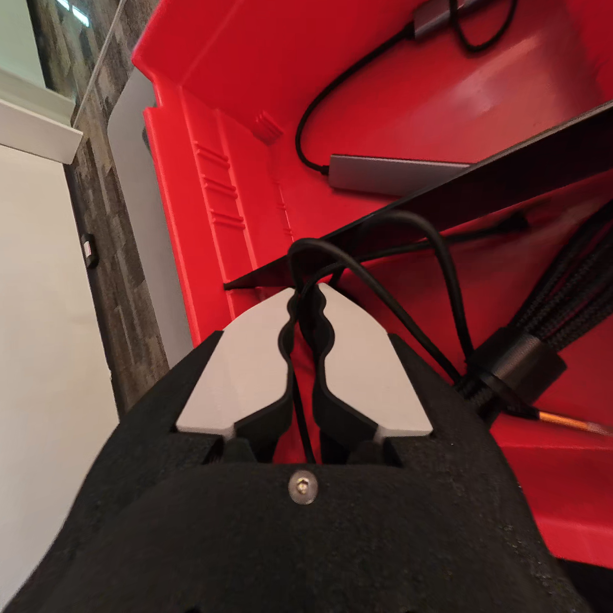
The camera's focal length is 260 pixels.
<question>Camera distance of the red bin at column 381, row 99? (Unit: m) A rough figure will do. Leave out the unit.</question>
<answer>0.17</answer>
<question>Camera-to-point at column 67, row 14 range? (Unit: m) A rough figure will do. Leave out the unit.</question>
<answer>2.35</answer>
<question>dist the point at column 404, row 336 to the point at column 589, row 125? (Unit: m) A rough figure will do. Leave out the unit.</question>
<answer>0.12</answer>
